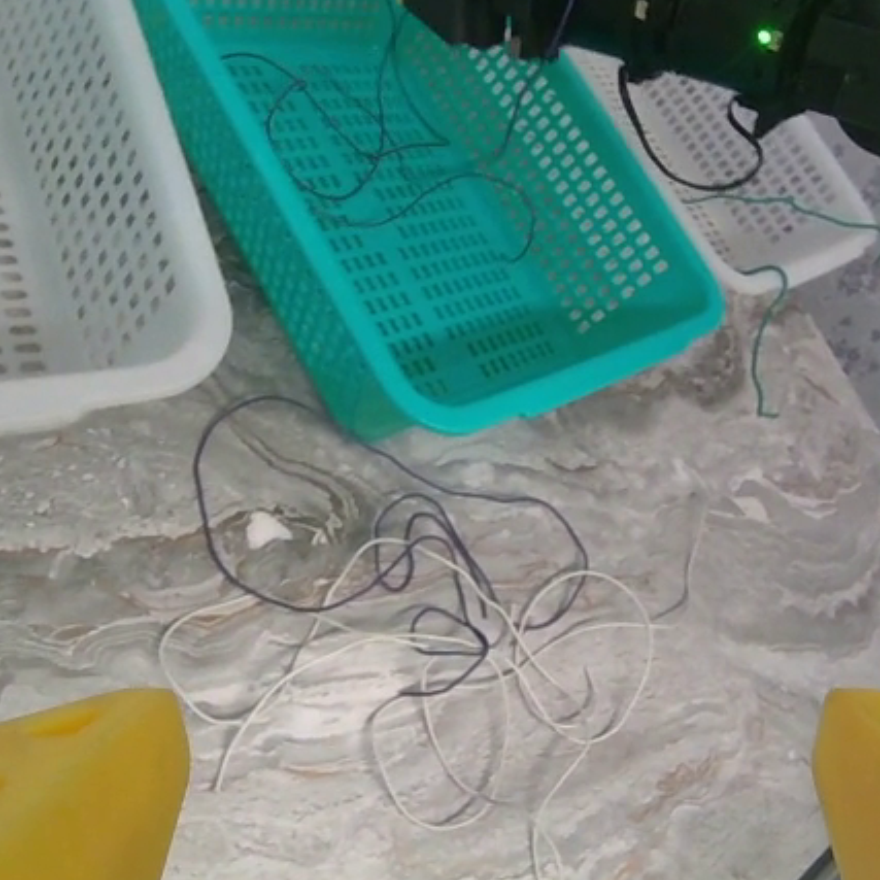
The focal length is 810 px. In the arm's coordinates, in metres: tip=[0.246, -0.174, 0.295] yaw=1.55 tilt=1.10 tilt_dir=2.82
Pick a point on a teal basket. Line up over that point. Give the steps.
Teal basket: pixel (540, 388)
Going straight down, the gripper lands at: (117, 876)
Error right in the picture: about 0.124 m
Error up in the picture: about 0.200 m
Picture right, in the arm's axes = (cos(yaw), sin(yaw)) = (cos(1.55), sin(1.55)) = (0.021, 1.000)
Picture up, in the arm's axes = (-sin(yaw), cos(yaw)) = (-1.000, 0.021)
Move = error right * picture right + error up * picture up = 0.124 * (0.021, 1.000) + 0.200 * (-1.000, 0.021) = (-0.197, 0.128) m
Goal = tip + move = (0.246, -0.174) + (-0.197, 0.128) = (0.049, -0.046) m
Distance to move = sqrt((-0.197)^2 + 0.128^2) = 0.235 m
Already lined up (within 0.02 m)? 0.235 >= 0.02, so no
